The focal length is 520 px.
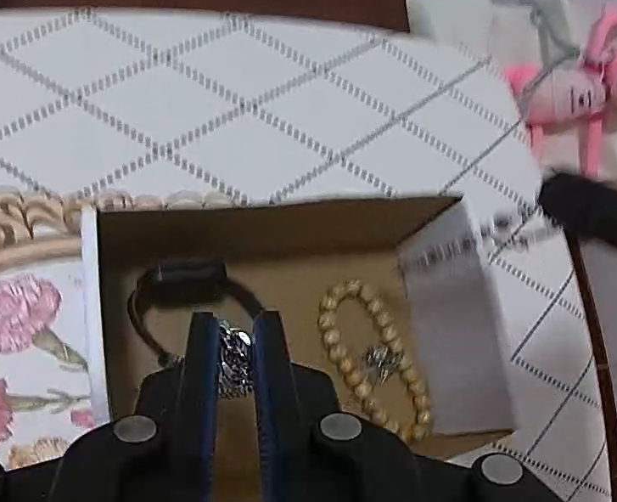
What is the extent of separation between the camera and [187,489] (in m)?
0.07

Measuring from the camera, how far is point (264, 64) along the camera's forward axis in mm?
320

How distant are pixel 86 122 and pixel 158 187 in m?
0.06

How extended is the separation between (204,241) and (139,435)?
16.1cm

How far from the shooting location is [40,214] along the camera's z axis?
24.0 centimetres

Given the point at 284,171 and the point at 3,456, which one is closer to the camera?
the point at 3,456

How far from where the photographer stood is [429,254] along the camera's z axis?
0.28 m

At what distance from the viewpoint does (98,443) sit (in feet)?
0.23

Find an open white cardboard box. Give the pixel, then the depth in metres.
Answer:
[457,335], 0.257 metres

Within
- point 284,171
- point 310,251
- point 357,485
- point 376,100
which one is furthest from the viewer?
point 376,100

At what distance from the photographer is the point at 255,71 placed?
1.034 ft

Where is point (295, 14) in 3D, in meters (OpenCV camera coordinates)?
(-0.016, -0.466, 0.957)

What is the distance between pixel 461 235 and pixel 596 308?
765 mm

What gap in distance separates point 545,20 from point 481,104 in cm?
60.6

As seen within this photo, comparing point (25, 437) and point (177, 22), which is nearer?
point (25, 437)

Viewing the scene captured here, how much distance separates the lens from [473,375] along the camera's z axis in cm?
24.5

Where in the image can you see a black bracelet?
(185, 280)

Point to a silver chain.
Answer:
(233, 365)

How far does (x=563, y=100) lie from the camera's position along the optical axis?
2.393 ft

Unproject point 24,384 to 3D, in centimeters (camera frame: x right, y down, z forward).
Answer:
(-13.0, 6.6, 21.2)

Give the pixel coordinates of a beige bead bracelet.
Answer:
(363, 361)
